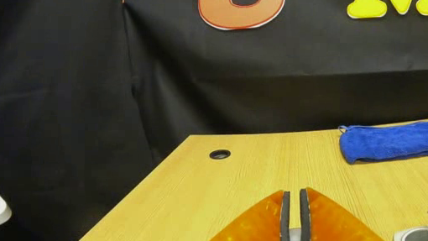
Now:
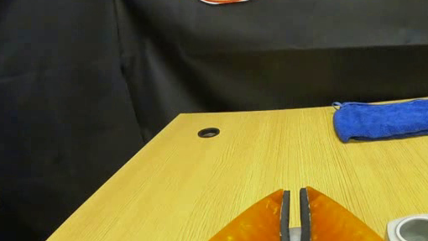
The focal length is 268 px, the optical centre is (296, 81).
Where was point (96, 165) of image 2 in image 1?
[106, 182]
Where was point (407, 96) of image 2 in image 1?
[410, 119]
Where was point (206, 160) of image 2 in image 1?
[218, 181]
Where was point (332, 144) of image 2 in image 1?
[340, 166]
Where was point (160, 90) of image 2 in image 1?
[171, 112]
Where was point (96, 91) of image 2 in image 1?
[107, 110]
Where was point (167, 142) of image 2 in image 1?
[179, 162]
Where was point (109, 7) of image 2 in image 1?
[120, 28]
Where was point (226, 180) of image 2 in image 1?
[240, 199]
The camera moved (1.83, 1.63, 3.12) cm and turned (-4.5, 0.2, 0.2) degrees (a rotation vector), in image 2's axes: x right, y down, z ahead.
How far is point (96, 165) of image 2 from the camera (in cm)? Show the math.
Same point in image 1: (106, 182)
Lens distortion: too large to triangulate
Estimated depth ~ 60.1 cm
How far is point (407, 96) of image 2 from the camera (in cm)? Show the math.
Same point in image 1: (410, 119)
Lens distortion: too large to triangulate
Estimated depth ~ 70.7 cm
